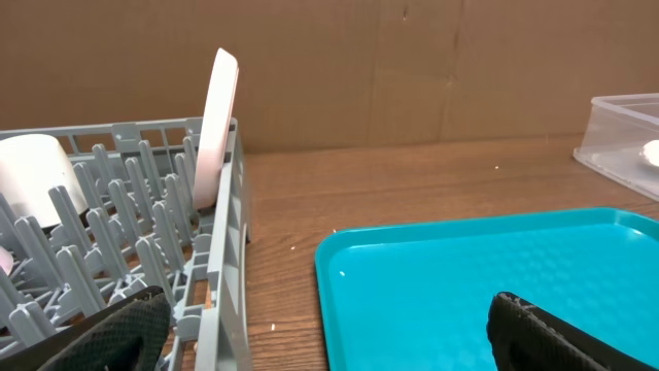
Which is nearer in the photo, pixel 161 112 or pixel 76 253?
pixel 76 253

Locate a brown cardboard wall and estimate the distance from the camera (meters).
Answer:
(412, 72), 0.582 meters

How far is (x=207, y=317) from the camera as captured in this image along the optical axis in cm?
17.3

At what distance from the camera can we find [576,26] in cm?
58.7

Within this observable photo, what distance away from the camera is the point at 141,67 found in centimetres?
52.0

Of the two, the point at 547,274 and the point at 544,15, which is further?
the point at 544,15

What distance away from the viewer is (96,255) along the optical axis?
12.73 inches

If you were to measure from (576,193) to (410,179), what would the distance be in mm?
240

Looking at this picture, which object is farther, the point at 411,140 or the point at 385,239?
the point at 411,140

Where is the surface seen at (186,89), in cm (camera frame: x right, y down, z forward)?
(-23.6, -16.0, 54.7)

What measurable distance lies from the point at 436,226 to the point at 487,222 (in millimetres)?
65

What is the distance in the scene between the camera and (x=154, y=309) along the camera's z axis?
3.47 inches

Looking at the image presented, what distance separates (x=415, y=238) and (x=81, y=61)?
21.65 inches

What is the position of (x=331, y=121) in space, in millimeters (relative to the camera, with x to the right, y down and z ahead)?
(1, -118, 607)

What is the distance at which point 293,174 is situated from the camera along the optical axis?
1.780 feet

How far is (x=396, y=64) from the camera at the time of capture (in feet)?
1.87

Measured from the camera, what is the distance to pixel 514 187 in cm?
50.4

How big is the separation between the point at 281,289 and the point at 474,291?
18.7 centimetres
